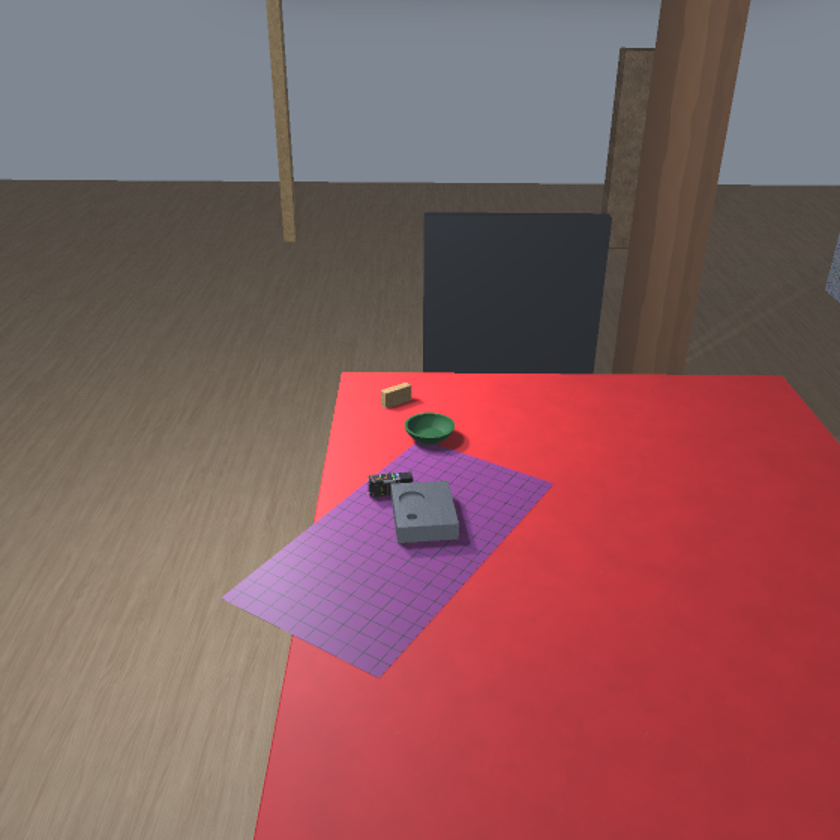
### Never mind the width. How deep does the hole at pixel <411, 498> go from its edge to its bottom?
4mm

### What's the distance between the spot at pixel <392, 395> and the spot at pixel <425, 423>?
97mm

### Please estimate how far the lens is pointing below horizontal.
30°

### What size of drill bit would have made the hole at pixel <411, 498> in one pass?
37mm

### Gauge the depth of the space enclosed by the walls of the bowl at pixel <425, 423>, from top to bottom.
20mm

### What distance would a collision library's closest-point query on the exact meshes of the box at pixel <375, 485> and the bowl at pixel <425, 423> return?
106mm

